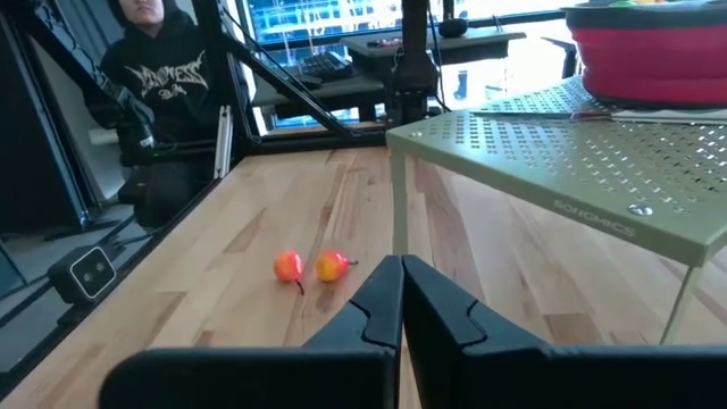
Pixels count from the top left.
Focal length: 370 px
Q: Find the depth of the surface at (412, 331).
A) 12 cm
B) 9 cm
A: B
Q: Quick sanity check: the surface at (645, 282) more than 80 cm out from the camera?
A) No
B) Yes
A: A
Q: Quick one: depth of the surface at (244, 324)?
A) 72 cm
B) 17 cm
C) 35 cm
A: C
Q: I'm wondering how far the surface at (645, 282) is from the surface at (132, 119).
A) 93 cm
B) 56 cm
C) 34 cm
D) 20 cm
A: A
